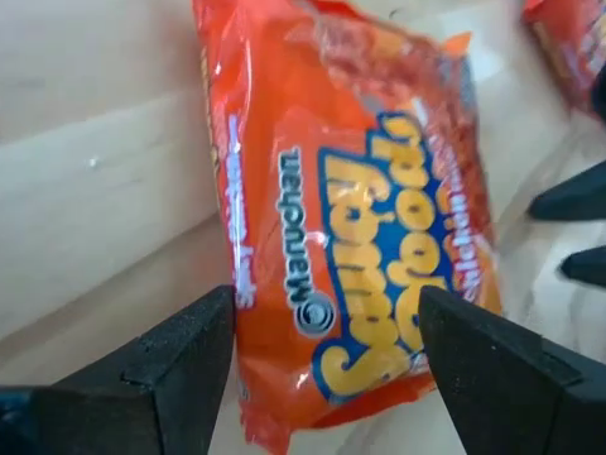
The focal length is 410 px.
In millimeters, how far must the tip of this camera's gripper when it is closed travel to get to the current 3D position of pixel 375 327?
15

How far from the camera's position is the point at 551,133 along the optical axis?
1.047 ft

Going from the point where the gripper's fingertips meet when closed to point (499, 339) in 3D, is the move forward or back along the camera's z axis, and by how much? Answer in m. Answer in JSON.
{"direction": "back", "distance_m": 0.036}

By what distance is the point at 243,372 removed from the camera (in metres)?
0.102

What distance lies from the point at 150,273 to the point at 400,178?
0.078 m

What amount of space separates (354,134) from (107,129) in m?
0.068

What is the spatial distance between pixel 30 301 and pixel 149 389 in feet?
0.176

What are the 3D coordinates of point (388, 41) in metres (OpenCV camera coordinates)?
(0.028, -0.062, 0.138)

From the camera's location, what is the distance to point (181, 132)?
12.0cm

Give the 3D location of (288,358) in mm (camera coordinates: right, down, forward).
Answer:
(-4, 33, 102)

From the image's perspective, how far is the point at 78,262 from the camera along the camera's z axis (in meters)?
0.098

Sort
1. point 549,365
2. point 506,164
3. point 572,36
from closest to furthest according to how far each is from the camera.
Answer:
point 549,365 < point 506,164 < point 572,36

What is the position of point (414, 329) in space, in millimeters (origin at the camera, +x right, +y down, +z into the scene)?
(32, 29, 117)

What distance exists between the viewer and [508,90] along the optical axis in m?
0.275

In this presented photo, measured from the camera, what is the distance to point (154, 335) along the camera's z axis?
74mm

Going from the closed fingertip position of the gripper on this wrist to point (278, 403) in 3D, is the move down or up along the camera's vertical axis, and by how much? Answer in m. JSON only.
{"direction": "down", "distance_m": 0.024}

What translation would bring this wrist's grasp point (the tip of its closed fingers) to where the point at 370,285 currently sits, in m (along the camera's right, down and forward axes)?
(0.012, -0.004, 0.003)

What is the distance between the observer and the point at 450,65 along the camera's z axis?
0.514 ft

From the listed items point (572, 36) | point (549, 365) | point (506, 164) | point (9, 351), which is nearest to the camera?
point (549, 365)

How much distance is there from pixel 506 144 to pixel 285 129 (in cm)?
20.6

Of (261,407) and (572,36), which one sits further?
(572,36)

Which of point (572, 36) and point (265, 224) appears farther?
point (572, 36)

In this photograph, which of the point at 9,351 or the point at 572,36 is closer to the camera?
the point at 9,351

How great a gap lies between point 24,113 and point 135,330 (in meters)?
0.059

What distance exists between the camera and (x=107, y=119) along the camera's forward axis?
0.107 meters

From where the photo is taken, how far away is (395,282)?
0.387ft
